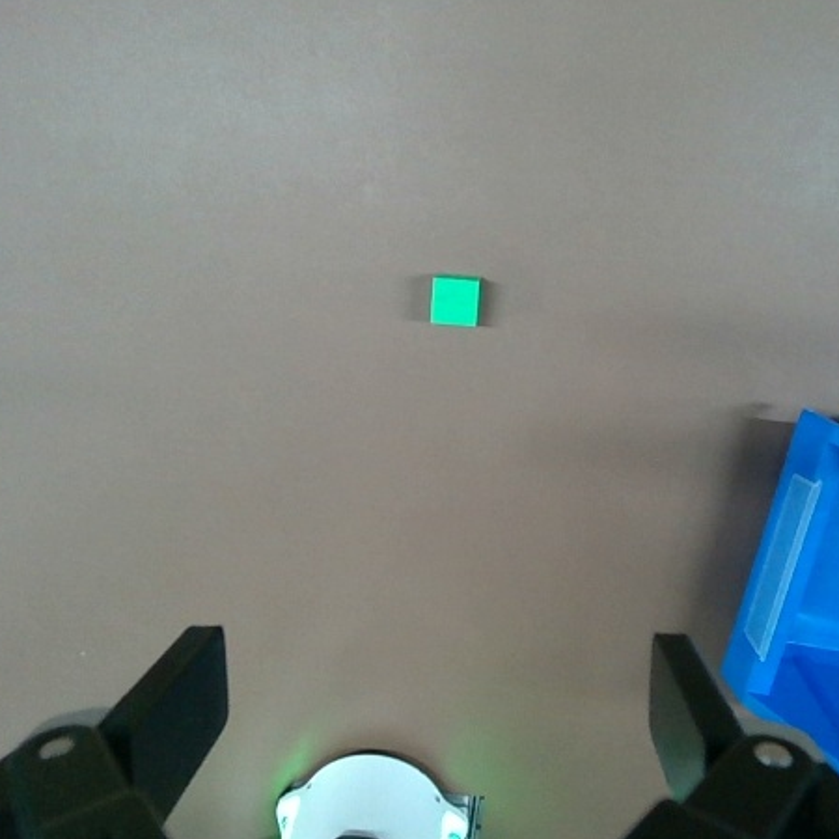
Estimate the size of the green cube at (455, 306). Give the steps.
Real span: about 3.7 cm
Edges: (454, 325), (457, 276)
Span in the image = sqrt((457 - 454)^2 + (325 - 276)^2) = 49 px
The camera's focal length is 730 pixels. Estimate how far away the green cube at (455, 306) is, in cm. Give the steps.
Distance from the camera = focal length * real span / span in the image = 730 * 3.7 / 49 = 55.1 cm
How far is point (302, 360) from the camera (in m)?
0.60
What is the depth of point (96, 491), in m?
0.64
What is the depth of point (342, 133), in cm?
55.2
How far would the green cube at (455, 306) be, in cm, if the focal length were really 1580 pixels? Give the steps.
Distance from the camera = focal length * real span / span in the image = 1580 * 3.7 / 49 = 119.3 cm
